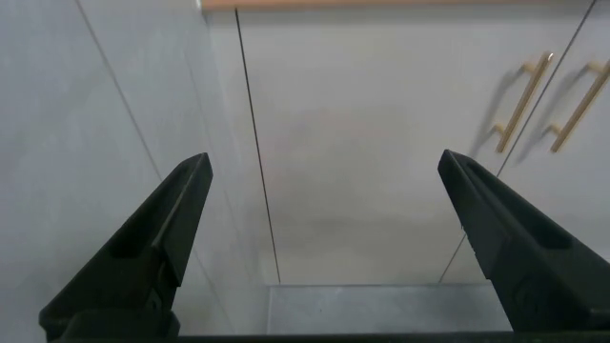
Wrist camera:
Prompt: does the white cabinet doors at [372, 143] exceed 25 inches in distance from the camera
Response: no

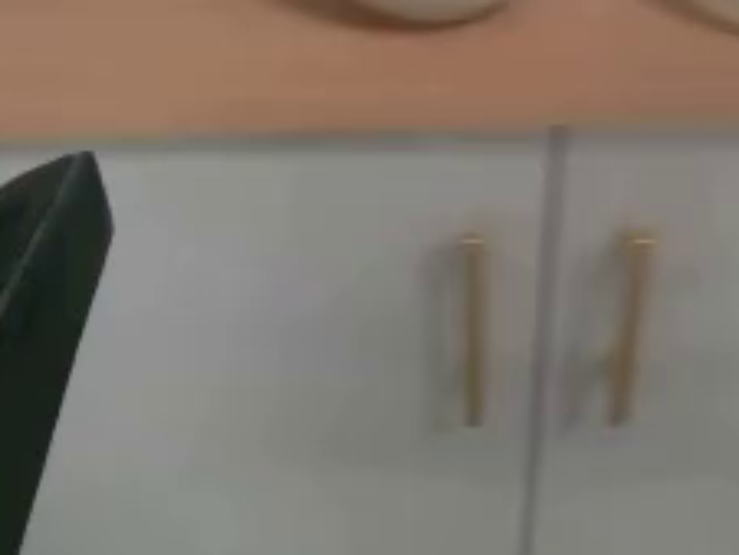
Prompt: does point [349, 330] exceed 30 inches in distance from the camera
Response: no

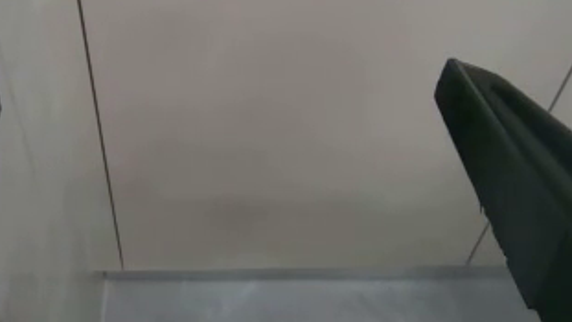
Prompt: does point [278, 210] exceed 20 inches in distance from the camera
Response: yes

